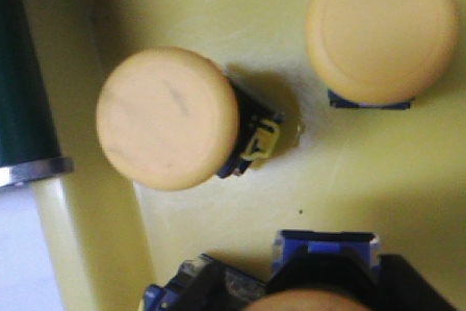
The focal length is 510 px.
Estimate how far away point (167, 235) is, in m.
0.217
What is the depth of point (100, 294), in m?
0.195
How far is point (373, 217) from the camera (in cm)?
20.7
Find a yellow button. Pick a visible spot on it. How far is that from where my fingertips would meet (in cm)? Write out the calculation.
Where the fingertips would meet: at (312, 300), depth: about 11.7 cm
Yellow button: at (382, 15), depth: about 12.6 cm
Forward = object depth - fingertip depth = 12.6 - 11.7 = 0.9 cm
Right of the fingertips: about 1.7 cm
Down from the fingertips: about -6.8 cm
Straight-line distance = sqrt(forward^2 + right^2 + down^2) = sqrt(0.9^2 + 1.7^2 + (-6.8)^2) = 7.1 cm
